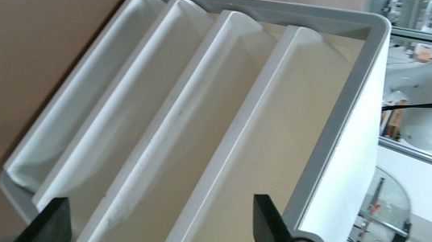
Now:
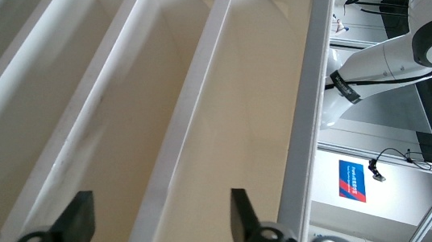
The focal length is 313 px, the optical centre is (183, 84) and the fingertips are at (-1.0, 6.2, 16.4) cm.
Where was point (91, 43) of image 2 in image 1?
[183, 60]
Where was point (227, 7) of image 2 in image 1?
[285, 53]
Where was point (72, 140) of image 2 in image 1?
[155, 141]
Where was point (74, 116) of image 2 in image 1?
[157, 126]
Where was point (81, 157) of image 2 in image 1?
[161, 152]
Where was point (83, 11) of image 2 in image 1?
[180, 34]
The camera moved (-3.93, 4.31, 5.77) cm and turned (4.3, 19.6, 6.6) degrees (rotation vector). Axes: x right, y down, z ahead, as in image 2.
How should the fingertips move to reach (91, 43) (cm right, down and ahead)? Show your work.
Same point in image 1: (183, 60)
Lens distortion: small
With the camera's turn undone = (183, 60) rotated by (-4.3, -19.6, -6.6) degrees = (70, 90)
Parallax in y = 90 - 43 = 47 px
Pixels from centre = 90 - 84 = 6 px
Depth = (focal length × move down - pixels from centre × move ahead) / parallax = (313 × 4.31 - 6 × 5.77) / 47 = (1349.03 - 34.62) / 47 = 1314.41 / 47 = 28.0 cm
Right of the camera = (x - centre x) × depth / focal length = (91 - 183) × 28.0 / 313 = -8.2 cm
Down from the camera = (y - centre y) × depth / focal length = (43 - 84) × 28.0 / 313 = -3.7 cm
Offset = (right, down, depth) - fingertips = (-8.2, -3.7, 28.0) - (-1.0, 6.2, 16.4) = (-7.2, -9.9, 11.6) cm
Would the fingertips close on that exact spot? no
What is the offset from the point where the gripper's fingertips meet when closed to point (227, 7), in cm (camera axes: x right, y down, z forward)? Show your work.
Same point in image 1: (285, 53)
Lens distortion: small
With the camera's turn undone = (285, 53) rotated by (-4.3, -19.6, -6.6) degrees = (172, 73)
Parallax in y = 73 - 7 = 66 px
Pixels from centre = 73 - 84 = -11 px
Depth = (focal length × move down - pixels from centre × move ahead) / parallax = (313 × 4.31 - (-11) × 5.77) / 66 = (1349.03 - (-63.47)) / 66 = 1412.5 / 66 = 21.4 cm
Right of the camera = (x - centre x) × depth / focal length = (227 - 183) × 21.4 / 313 = 3.0 cm
Down from the camera = (y - centre y) × depth / focal length = (7 - 84) × 21.4 / 313 = -5.3 cm
Offset = (right, down, depth) - fingertips = (3.0, -5.3, 21.4) - (-1.0, 6.2, 16.4) = (4.0, -11.5, 5.0) cm
Would the fingertips close on that exact spot? no
